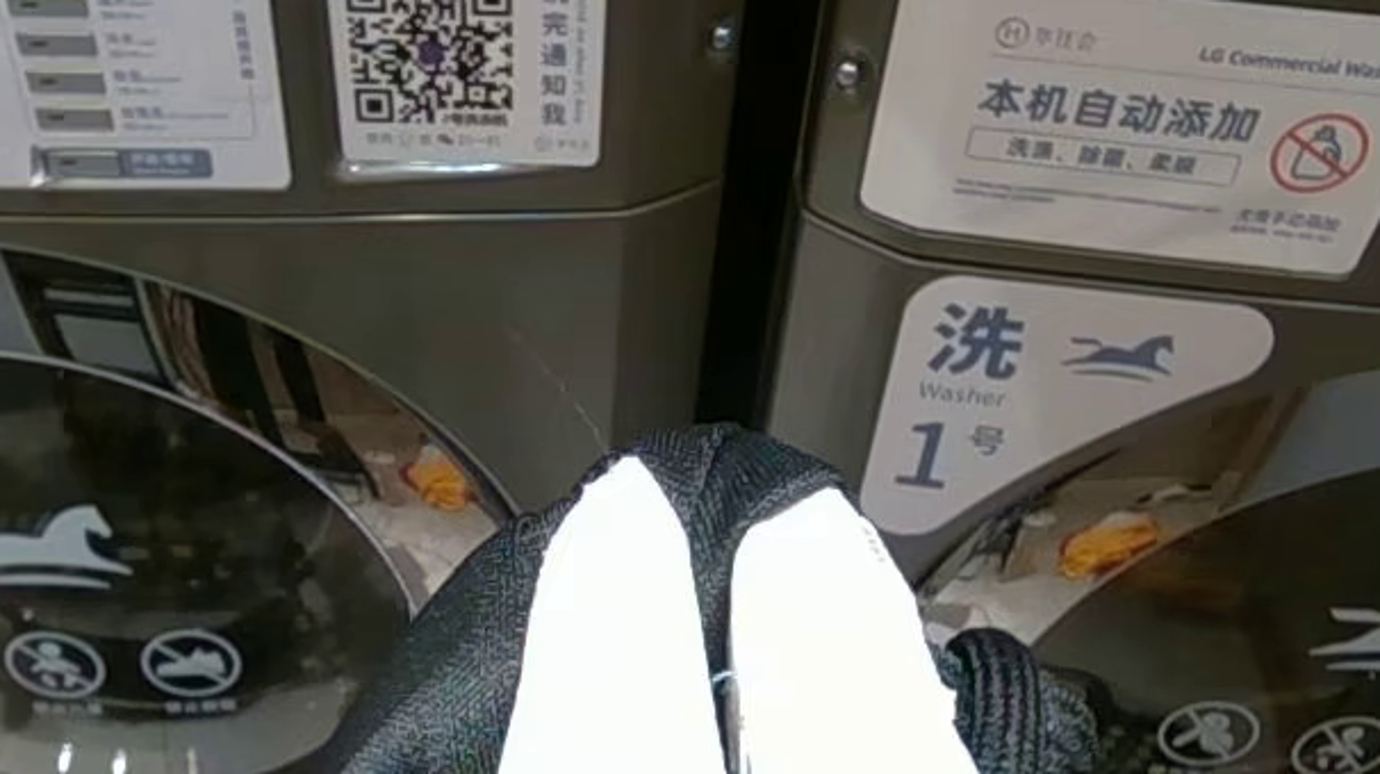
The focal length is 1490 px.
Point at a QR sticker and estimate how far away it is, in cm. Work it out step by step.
Position in the image: (467, 28)
Endpoints: (339, 57), (603, 61)
Span in pixels = sqrt((603 - 339)^2 + (61 - 57)^2) = 264 px
Physical span: about 9.7 cm
Distance = focal length * physical span / span in pixels = 1490 * 9.7 / 264 = 54.7 cm
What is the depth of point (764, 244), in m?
0.669
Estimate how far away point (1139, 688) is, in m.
0.785
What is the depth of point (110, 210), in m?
0.584
